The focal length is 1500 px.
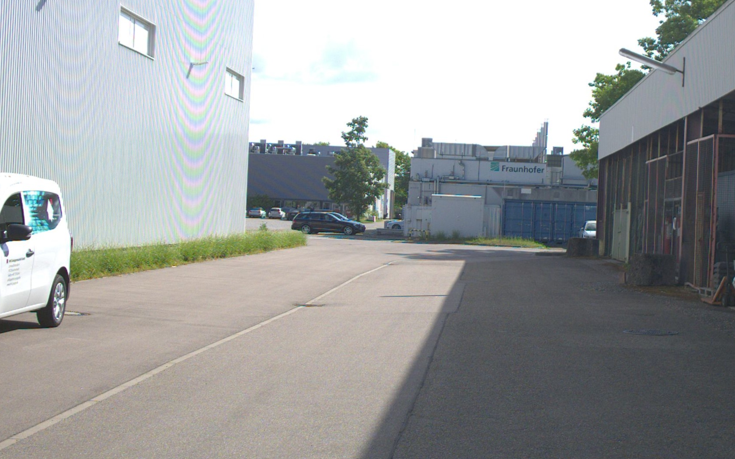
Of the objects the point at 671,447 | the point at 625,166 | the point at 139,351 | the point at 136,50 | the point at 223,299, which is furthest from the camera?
the point at 625,166

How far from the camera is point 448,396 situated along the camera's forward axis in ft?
41.6

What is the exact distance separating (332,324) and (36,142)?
42.7 feet

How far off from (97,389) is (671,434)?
4.93 metres

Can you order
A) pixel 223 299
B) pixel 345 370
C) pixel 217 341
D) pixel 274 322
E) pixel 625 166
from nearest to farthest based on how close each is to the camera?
pixel 345 370 < pixel 217 341 < pixel 274 322 < pixel 223 299 < pixel 625 166

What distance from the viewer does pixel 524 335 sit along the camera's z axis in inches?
746

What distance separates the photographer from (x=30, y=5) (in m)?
31.2

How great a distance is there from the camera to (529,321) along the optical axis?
21.4 m

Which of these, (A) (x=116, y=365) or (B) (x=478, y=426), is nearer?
(B) (x=478, y=426)

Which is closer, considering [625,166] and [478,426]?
[478,426]

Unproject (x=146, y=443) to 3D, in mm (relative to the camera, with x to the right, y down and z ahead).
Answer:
(-1479, 1427, 10045)

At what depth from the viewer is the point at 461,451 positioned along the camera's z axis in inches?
382

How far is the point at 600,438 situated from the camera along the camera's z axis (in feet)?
34.1

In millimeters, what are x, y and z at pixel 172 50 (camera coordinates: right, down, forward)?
(-5752, -5259, 44405)

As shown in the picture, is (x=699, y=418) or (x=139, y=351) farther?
(x=139, y=351)

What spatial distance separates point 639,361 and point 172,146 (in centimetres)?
3063

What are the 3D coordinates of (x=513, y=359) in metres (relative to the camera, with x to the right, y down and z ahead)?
(1.55, 1.37, 15.84)

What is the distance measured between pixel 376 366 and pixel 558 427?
167 inches

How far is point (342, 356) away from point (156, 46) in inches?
1116

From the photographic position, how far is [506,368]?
48.9 ft

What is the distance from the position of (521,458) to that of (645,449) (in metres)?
1.00

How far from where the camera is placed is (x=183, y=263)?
115 feet

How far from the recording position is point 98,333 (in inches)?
694
